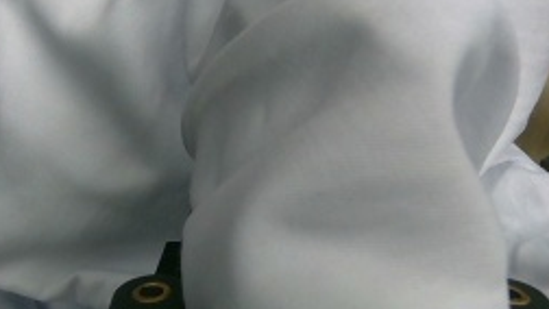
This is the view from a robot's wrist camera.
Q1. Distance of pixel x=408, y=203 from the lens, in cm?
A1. Seen from the camera, pixel x=408, y=203 lies at a depth of 6.5 cm.

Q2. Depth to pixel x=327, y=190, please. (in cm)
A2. From where the picture was taken, pixel x=327, y=190 is about 6.9 cm away.

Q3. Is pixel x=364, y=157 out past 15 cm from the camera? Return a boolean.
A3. false

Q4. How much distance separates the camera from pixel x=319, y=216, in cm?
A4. Pixel x=319, y=216 sits 6.8 cm from the camera.

